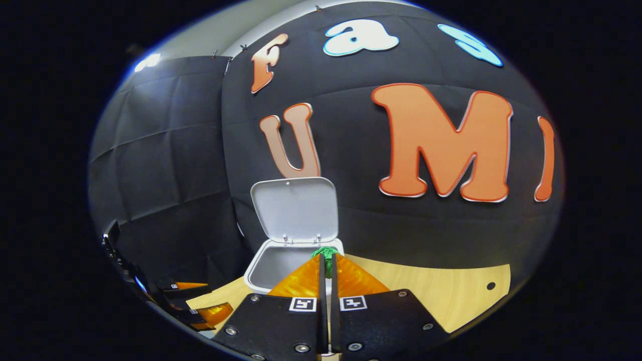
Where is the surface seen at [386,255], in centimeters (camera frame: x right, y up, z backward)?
(24.9, -30.8, -52.9)

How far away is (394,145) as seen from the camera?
37.1cm

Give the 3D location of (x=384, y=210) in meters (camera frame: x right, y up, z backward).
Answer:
(0.194, -0.090, -0.461)

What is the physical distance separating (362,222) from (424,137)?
0.358m

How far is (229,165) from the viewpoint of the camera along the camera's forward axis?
65.4cm

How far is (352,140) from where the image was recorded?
431mm

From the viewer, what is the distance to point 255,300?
5.9cm

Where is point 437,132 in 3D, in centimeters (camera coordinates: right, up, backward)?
(27.4, 13.9, -29.0)

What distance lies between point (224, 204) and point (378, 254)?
697mm

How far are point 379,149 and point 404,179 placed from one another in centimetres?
11.2

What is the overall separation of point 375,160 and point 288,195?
252 mm

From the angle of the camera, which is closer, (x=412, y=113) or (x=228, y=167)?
(x=412, y=113)

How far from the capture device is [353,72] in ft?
1.107

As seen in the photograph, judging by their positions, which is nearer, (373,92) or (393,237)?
(373,92)

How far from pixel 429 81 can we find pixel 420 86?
3.4cm

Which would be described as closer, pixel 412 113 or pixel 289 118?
pixel 412 113

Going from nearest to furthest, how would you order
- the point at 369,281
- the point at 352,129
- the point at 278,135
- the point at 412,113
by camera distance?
the point at 369,281 < the point at 412,113 < the point at 352,129 < the point at 278,135

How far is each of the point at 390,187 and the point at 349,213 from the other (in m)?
0.181

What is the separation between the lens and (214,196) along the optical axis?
1.978 ft

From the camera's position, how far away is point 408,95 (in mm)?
291

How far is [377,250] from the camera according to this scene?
539mm

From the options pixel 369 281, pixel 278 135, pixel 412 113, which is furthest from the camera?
pixel 278 135

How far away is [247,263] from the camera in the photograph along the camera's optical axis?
69.7cm
